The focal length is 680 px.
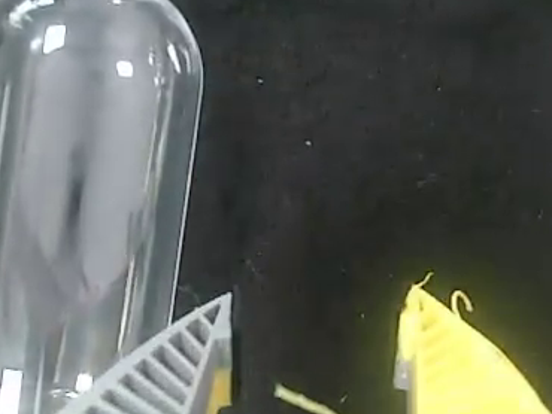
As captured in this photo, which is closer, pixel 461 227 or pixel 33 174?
pixel 33 174

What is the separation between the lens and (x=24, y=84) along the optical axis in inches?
4.84

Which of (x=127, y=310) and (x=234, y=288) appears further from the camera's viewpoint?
(x=234, y=288)

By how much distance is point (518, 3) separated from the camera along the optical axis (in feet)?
0.527

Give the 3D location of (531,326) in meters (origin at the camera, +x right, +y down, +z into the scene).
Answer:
(0.060, 0.028, 0.157)

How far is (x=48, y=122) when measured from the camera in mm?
123

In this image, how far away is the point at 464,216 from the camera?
158mm

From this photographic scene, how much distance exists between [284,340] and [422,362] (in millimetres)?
51

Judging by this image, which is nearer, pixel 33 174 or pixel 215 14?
pixel 33 174

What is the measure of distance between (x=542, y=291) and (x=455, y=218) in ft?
0.089

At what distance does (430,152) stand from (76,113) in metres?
0.080

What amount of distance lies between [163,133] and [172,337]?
0.124 ft

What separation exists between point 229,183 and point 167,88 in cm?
3.6

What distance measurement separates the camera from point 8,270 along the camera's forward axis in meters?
0.126

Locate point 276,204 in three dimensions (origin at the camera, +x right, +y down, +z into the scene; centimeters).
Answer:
(0.0, -0.1, 15.7)

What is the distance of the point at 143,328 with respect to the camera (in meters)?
0.132

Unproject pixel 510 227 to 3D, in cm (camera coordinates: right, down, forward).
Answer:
(5.6, 0.5, 15.8)

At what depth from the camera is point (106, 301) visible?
126 mm

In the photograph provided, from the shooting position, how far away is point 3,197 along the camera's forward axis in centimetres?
12.5

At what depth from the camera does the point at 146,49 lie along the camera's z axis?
0.406 ft
